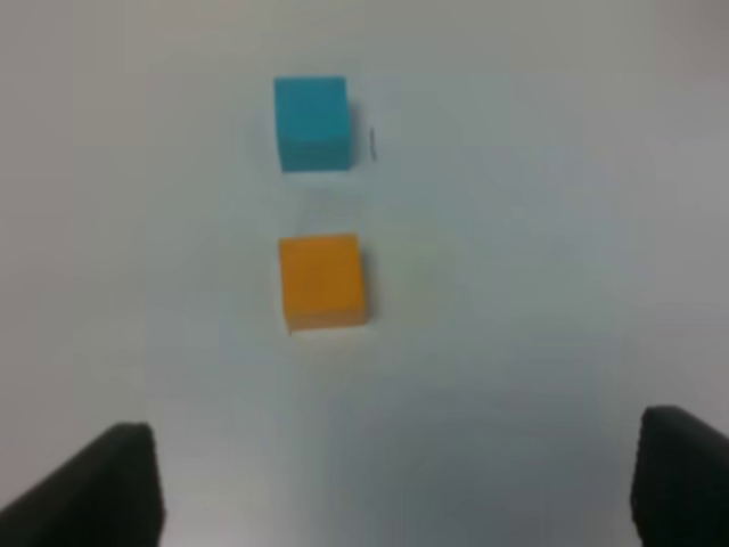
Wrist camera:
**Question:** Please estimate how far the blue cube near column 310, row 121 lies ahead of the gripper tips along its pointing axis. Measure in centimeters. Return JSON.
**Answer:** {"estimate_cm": 27.6}

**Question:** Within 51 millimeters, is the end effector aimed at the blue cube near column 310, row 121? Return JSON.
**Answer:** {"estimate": true}

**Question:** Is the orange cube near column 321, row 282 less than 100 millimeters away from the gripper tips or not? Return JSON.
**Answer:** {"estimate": false}

